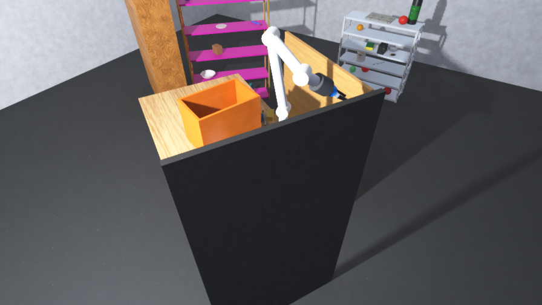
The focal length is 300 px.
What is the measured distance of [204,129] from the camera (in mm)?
1237

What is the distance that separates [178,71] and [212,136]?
134.6 centimetres

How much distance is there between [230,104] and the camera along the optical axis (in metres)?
1.502

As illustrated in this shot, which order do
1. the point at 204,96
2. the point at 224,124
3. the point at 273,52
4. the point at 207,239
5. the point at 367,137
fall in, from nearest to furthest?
the point at 207,239 → the point at 367,137 → the point at 273,52 → the point at 224,124 → the point at 204,96

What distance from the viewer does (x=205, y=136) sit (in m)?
1.261

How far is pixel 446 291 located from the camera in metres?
1.639

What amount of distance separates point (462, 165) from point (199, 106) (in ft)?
6.756

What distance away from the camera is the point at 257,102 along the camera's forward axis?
133.9cm

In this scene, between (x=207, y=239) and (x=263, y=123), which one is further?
(x=263, y=123)

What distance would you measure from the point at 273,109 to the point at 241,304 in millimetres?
931

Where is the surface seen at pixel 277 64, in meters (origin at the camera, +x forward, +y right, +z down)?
(1.240, 0.028, -0.360)

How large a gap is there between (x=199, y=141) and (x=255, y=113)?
0.280 meters

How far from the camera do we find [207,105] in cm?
141.9

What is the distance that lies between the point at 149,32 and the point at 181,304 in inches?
69.55

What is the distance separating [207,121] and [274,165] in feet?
1.647

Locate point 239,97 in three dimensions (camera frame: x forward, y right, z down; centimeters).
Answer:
(147.3, -15.1, -26.6)

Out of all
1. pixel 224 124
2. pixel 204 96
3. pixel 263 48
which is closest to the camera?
pixel 224 124

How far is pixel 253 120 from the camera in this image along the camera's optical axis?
1384 mm

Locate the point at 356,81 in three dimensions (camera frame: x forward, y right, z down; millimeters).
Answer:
(1468, 414, -341)

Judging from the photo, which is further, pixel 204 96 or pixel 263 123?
pixel 263 123

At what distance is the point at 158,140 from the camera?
145.2cm

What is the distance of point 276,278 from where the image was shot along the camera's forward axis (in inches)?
51.19
